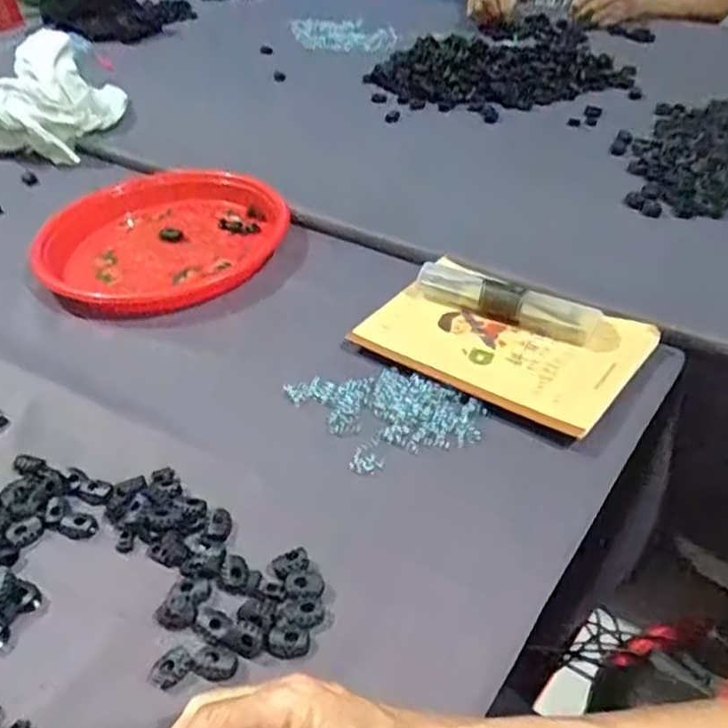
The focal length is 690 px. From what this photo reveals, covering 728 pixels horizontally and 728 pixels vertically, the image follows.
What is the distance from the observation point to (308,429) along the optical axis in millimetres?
520

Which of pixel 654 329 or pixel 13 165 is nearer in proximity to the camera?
pixel 654 329

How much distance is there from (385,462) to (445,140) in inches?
29.88

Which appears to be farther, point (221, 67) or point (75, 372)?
point (221, 67)

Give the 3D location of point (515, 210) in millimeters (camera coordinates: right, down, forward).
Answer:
(253, -258, 1163)

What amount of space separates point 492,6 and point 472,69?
13.32 inches

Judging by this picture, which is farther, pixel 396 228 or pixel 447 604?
pixel 396 228

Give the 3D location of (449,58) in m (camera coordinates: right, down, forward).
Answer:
(0.123, -0.442, 1.004)

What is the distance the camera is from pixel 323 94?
4.283ft

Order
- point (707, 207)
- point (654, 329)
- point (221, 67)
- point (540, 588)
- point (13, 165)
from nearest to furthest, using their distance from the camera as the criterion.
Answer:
point (540, 588)
point (654, 329)
point (707, 207)
point (13, 165)
point (221, 67)

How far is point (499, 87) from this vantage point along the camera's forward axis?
971 millimetres

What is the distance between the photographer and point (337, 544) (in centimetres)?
49.4

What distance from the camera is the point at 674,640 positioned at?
2.434ft

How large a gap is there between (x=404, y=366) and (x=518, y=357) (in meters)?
0.09

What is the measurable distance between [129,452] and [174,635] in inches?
6.84

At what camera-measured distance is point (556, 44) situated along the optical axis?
3.475 ft

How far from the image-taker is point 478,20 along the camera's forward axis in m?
1.29

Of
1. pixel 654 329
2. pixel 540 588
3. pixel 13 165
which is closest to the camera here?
pixel 540 588

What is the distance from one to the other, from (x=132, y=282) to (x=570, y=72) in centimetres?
71.8

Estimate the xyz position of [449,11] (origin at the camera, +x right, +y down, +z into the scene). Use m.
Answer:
(0.193, -0.797, 1.570)

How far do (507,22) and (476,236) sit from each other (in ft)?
1.25

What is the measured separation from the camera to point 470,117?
997 millimetres

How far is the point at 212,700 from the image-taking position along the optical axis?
1.010 feet
